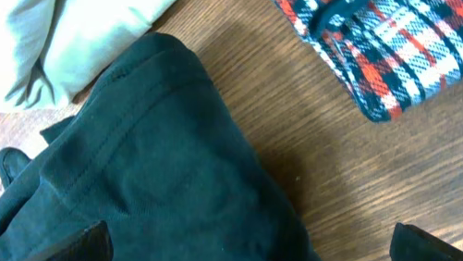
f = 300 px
**Quick check: fingertips to the black garment at 147,166, along the approach axis, how far in millimetres?**
46

**Quick check: fingertips to the white cloth at 63,13, along the approach axis, how far in millimetres?**
127

**Quick check: fingertips to the plaid cloth at 406,23, along the approach axis, how far in millimetres?**
45

**Please say whether the white cloth at 63,13 lies to the right of the robot's hand. True or false?**
false

**Hand frame: the white cloth at 63,13's up/down offset from the tool axis in millimetres? Positive means up.**
59

